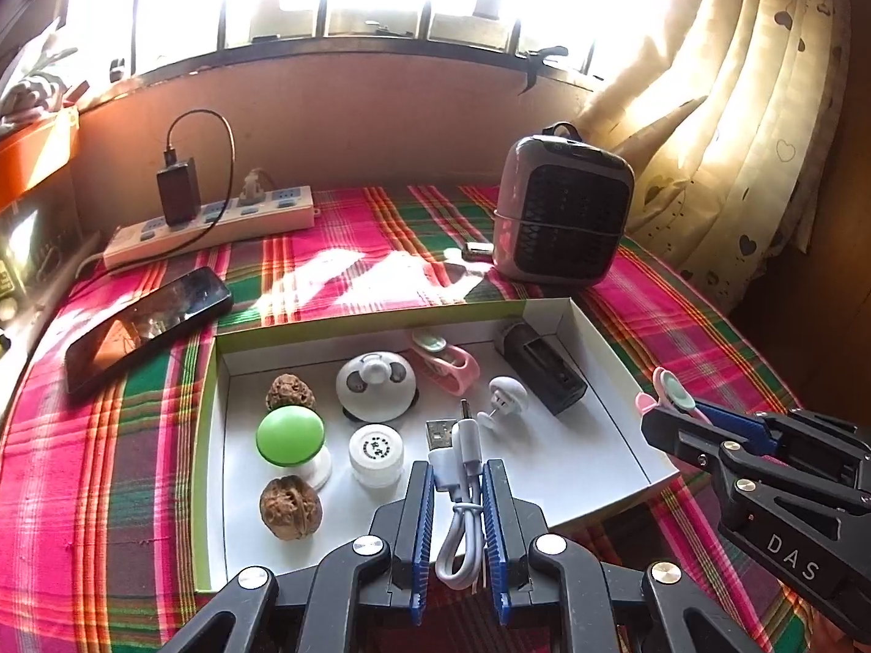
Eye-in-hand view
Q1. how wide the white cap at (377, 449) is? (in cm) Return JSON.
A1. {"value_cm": 2.6}

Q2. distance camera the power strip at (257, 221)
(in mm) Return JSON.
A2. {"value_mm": 328}

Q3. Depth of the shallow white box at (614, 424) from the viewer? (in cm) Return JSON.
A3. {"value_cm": 23.1}

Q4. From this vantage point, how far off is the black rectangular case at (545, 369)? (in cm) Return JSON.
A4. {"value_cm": 22.7}

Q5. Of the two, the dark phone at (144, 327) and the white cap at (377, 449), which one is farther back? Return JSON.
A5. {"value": "dark phone"}

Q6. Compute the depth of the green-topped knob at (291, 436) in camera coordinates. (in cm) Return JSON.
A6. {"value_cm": 15.7}

